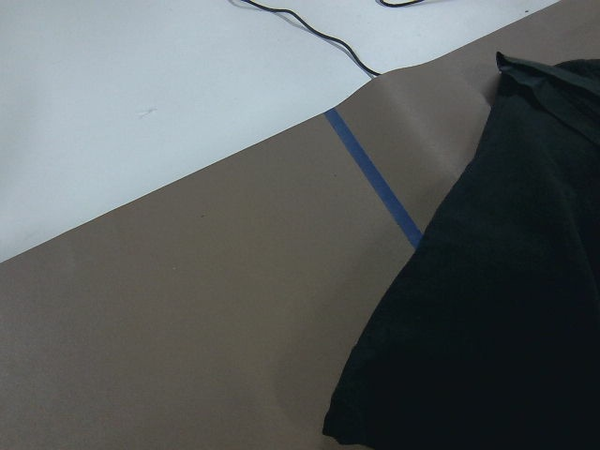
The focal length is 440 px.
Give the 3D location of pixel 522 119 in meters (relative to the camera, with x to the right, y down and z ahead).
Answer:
(0.165, -0.080, 0.324)

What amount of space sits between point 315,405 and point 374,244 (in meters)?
0.11

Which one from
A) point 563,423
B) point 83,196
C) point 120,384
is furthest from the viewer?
point 83,196

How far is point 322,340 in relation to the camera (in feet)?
0.93

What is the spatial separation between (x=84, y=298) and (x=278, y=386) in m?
0.16

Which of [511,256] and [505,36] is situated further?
[505,36]

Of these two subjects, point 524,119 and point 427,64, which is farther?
point 427,64

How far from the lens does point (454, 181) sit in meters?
0.32

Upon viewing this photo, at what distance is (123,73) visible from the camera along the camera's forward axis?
564 millimetres

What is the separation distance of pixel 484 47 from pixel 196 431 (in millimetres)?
371

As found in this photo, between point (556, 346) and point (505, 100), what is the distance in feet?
0.63

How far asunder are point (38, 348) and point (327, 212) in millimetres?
228

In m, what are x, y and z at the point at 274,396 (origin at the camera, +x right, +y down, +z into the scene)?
(-0.016, 0.106, 0.273)

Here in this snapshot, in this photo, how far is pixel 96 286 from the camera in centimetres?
32.4

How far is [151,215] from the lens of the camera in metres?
0.34

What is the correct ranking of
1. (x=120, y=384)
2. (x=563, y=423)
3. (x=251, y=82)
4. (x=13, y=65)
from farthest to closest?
(x=13, y=65), (x=251, y=82), (x=120, y=384), (x=563, y=423)

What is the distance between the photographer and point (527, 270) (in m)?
0.26

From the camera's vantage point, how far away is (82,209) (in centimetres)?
48.0

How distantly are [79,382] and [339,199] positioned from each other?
22.2 cm

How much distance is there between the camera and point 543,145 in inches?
12.24

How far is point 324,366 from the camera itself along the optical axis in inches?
10.90

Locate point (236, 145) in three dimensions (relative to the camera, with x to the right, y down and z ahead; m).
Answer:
(-0.072, -0.092, 0.490)

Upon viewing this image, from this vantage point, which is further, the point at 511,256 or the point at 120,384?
the point at 120,384
